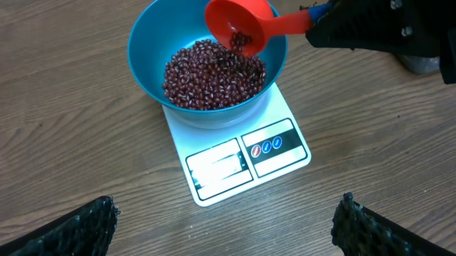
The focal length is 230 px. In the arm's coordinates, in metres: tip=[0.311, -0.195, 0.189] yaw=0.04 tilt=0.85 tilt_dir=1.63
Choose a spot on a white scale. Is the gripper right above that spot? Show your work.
White scale: pixel (239, 155)
Where the gripper would land: (229, 218)
Error right in the picture: about 0.012 m
Error up in the picture: about 0.072 m
Picture right, in the arm's axes = (cos(yaw), sin(yaw)) = (cos(0.04), sin(0.04)) = (0.999, 0.040)
Picture up, in the arm's axes = (-sin(yaw), cos(yaw)) = (-0.040, 0.999)
Move = error right * picture right + error up * picture up = 0.012 * (0.999, 0.040) + 0.072 * (-0.040, 0.999) = (0.009, 0.072) m
Goal = tip + move = (0.311, -0.195) + (0.009, 0.072) = (0.320, -0.123) m
Distance to move = sqrt(0.009^2 + 0.072^2) = 0.073 m
Lined up (within 0.02 m)? 0.073 >= 0.02, so no
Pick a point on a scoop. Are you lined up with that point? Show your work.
Scoop: pixel (244, 16)
Where the gripper would land: (229, 218)
Error right in the picture: about 0.012 m
Error up in the picture: about 0.162 m
Picture right, in the arm's axes = (cos(yaw), sin(yaw)) = (cos(0.04), sin(0.04)) = (0.999, 0.040)
Picture up, in the arm's axes = (-sin(yaw), cos(yaw)) = (-0.040, 0.999)
Move = error right * picture right + error up * picture up = 0.012 * (0.999, 0.040) + 0.162 * (-0.040, 0.999) = (0.006, 0.162) m
Goal = tip + move = (0.311, -0.195) + (0.006, 0.162) = (0.317, -0.033) m
Distance to move = sqrt(0.006^2 + 0.162^2) = 0.162 m
Lined up (within 0.02 m)? 0.162 >= 0.02, so no
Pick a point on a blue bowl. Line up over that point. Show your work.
Blue bowl: pixel (169, 25)
Where the gripper would land: (229, 218)
Error right in the picture: about -0.076 m
Error up in the picture: about 0.221 m
Picture right, in the arm's axes = (cos(yaw), sin(yaw)) = (cos(0.04), sin(0.04)) = (0.999, 0.040)
Picture up, in the arm's axes = (-sin(yaw), cos(yaw)) = (-0.040, 0.999)
Move = error right * picture right + error up * picture up = -0.076 * (0.999, 0.040) + 0.221 * (-0.040, 0.999) = (-0.085, 0.218) m
Goal = tip + move = (0.311, -0.195) + (-0.085, 0.218) = (0.226, 0.023) m
Distance to move = sqrt((-0.085)^2 + 0.218^2) = 0.234 m
Lined up already (within 0.02 m)? 0.234 >= 0.02, so no
